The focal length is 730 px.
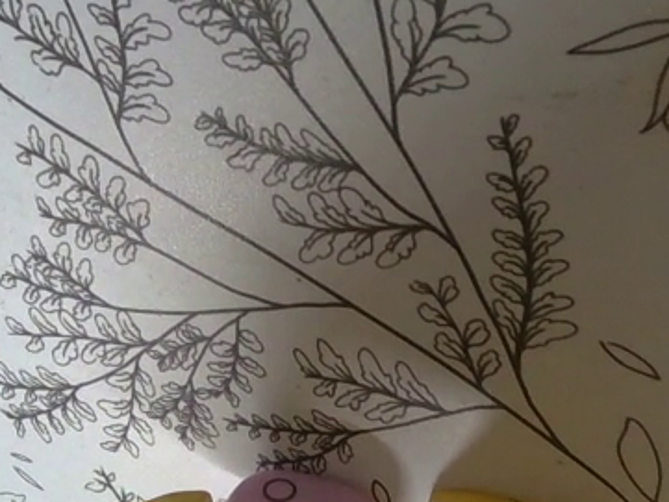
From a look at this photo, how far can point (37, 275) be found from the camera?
9.5cm

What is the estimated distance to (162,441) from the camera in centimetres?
10.2

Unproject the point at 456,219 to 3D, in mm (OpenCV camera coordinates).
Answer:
(12, -3, 73)

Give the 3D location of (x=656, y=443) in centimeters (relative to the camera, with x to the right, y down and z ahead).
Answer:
(3.4, 2.1, 7.7)

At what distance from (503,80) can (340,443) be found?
5.0 centimetres

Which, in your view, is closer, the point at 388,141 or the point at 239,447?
the point at 388,141

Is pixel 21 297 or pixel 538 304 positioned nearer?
pixel 538 304

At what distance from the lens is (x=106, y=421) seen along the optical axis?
10.4cm

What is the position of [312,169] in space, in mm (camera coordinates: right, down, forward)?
(-2, -8, 75)

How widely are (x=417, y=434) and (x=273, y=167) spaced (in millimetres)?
36

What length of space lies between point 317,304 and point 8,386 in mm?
55

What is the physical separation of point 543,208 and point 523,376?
0.020 meters

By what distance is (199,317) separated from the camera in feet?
0.293

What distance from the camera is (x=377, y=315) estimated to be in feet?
0.266

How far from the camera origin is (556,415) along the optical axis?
0.080m

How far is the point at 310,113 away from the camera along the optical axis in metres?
0.072

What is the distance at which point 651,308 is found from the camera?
0.232 ft

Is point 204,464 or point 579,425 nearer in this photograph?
point 579,425

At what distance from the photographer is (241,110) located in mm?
74
